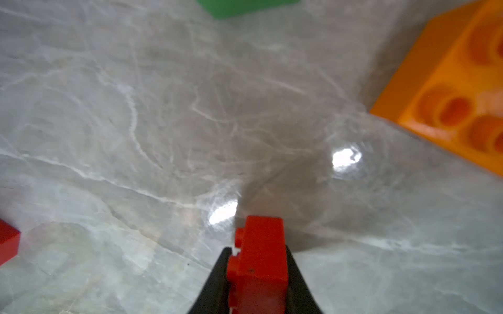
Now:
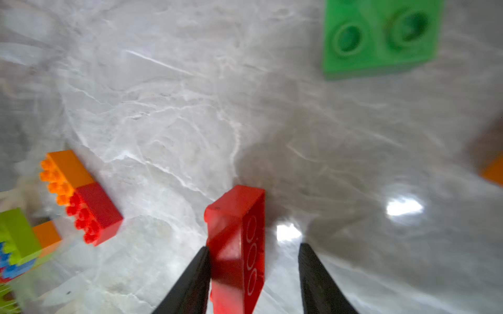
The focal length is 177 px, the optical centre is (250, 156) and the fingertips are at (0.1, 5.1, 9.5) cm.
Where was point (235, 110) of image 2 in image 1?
[120, 69]
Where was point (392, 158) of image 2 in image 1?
[296, 107]
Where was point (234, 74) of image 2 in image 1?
[105, 18]
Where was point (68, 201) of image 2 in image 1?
out of view
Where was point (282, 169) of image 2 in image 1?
[191, 136]
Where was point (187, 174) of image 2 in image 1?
[84, 162]
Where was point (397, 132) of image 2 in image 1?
[297, 77]
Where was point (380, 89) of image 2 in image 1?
[275, 26]
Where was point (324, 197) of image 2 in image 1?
[241, 160]
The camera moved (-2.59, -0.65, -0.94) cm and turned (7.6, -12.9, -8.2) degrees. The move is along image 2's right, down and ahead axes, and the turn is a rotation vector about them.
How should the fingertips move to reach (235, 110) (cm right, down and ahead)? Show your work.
Same point in image 1: (120, 69)
Lens distortion: small
Without the rotation = (120, 69) rotated by (-7.6, 12.9, 8.2) degrees = (188, 92)
Shift in x = 188 − 235 = -47 px
Pixels from centre = 188 − 250 = -62 px
Depth = (focal length × move right − pixels from centre × move ahead) / shift = (177 × (-2.59) − (-62) × (-0.94)) / (-47) = (-458.43 − 58.28) / (-47) = -516.71 / (-47) = 11.0 cm
Right of the camera ≈ -0.9 cm
Down from the camera ≈ -2.6 cm
Offset = (right, down, depth) − fingertips = (-0.9, -2.6, 11.0) − (0.1, 5.1, 9.5) = (-1.0, -7.7, 1.5) cm
Between the fingers? no
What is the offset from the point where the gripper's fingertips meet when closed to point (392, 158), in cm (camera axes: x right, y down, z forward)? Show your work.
Same point in image 1: (296, 107)
Lens distortion: small
Without the rotation = (296, 107) rotated by (-7.6, 12.9, 8.2) degrees = (346, 139)
Shift in x = 346 − 392 = -46 px
Pixels from centre = 346 − 250 = 96 px
Depth = (focal length × move right − pixels from centre × move ahead) / shift = (177 × (-2.59) − 96 × (-0.94)) / (-46) = (-458.43 − (-90.24)) / (-46) = -368.19 / (-46) = 8.0 cm
Right of the camera = (x − centre x) × depth / focal length = (392 − 250) × 8.0 / 177 = 6.4 cm
Down from the camera = (y − centre y) × depth / focal length = (158 − 156) × 8.0 / 177 = 0.1 cm
Offset = (right, down, depth) − fingertips = (6.4, 0.1, 8.0) − (0.1, 5.1, 9.5) = (6.3, -5.0, -1.5) cm
Between the fingers? no
